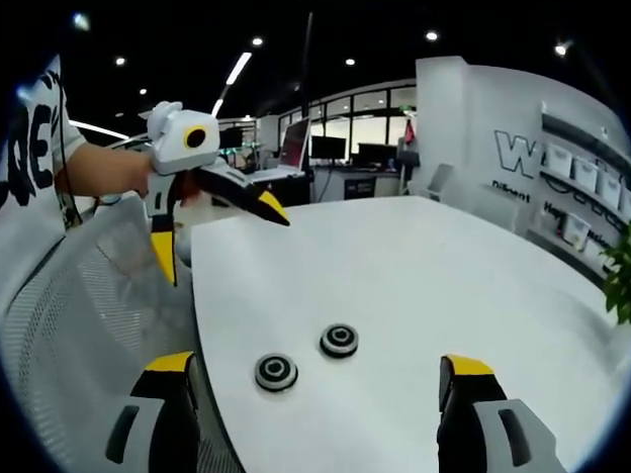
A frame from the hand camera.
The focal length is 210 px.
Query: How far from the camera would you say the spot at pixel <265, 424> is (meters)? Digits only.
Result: 0.132
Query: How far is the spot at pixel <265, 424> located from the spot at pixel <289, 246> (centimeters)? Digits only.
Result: 37.2
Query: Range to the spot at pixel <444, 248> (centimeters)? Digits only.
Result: 50.1
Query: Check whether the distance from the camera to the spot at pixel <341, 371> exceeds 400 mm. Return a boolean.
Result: False
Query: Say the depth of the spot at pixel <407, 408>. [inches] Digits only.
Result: 5.7
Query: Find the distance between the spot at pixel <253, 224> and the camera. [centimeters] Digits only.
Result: 60.5
